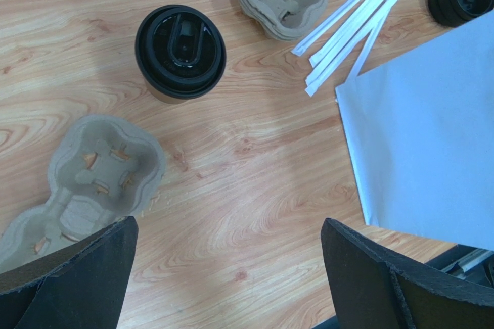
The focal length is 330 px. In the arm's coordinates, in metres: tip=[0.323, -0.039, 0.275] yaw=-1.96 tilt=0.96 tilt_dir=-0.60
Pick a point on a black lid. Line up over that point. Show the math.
Black lid: pixel (179, 42)
Going straight down, the gripper lands at: (167, 211)
Error right in the picture ~ -0.005 m (as if seen from straight overhead; perspective puts the point's pixel right of the landing spot)
Error up in the picture ~ 0.161 m
Picture right, in the arm's axes = (cos(yaw), sin(yaw)) = (cos(-1.96), sin(-1.96)) = (-0.379, -0.925)
Picture up, in the arm's axes = (-sin(yaw), cos(yaw)) = (0.925, -0.379)
Move = error right * picture right + error up * picture up = -0.005 * (-0.379, -0.925) + 0.161 * (0.925, -0.379) = (0.151, -0.056) m
Goal = tip + move = (0.323, -0.039) + (0.151, -0.056) = (0.474, -0.095) m
Distance to move = sqrt(0.151**2 + (-0.056)**2) = 0.161 m
Lined up before moving (within 0.02 m)? 0.161 >= 0.02, so no
